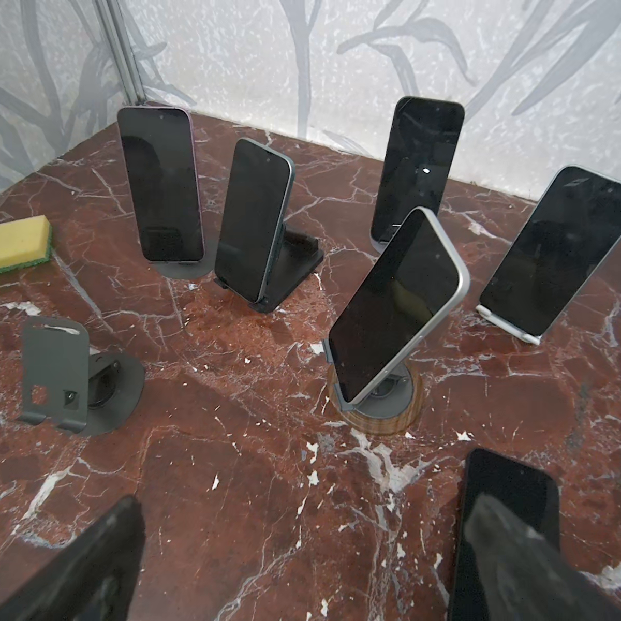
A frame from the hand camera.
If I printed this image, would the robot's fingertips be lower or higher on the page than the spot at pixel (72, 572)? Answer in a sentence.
In the image, the robot's fingertips appear higher than the spot at pixel (72, 572).
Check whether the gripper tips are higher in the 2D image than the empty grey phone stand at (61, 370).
No.
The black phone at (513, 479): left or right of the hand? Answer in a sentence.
From the hand's current position, the black phone at (513, 479) is to the right.
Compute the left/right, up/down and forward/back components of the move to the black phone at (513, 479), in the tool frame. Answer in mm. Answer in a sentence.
In the end effector's frame, the offset from the fingertips to the black phone at (513, 479) is 177 mm right, 158 mm down and 137 mm forward.
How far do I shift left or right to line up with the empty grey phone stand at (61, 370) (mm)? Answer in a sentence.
The lateral move that lines the hand up with the empty grey phone stand at (61, 370) is 193 mm left.
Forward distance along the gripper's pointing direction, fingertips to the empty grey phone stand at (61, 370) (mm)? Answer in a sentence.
The approach depth from the fingertips to the empty grey phone stand at (61, 370) is about 175 mm.
